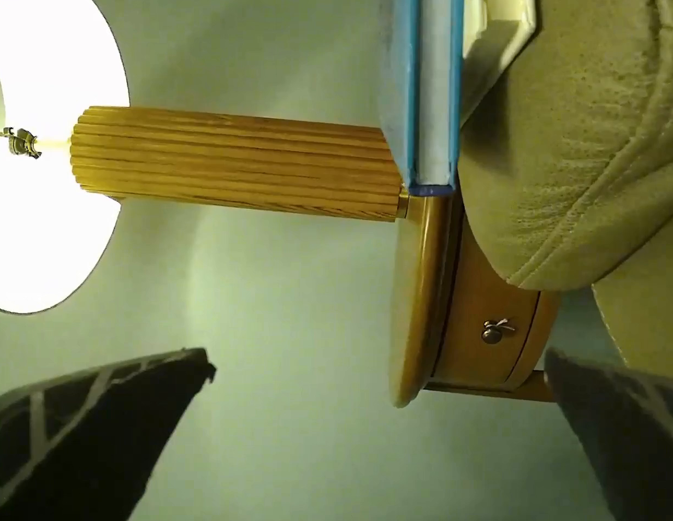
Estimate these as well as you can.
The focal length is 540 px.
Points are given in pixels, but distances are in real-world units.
[request] How far do you reckon point (454, 434) is from point (324, 37)?
[reply] 892 millimeters
[request] How far do you reckon point (565, 230) is from point (449, 135)?
[reply] 57 millimeters
[request] How far do you reckon point (520, 314) is from point (93, 444)?
[reply] 432 millimeters
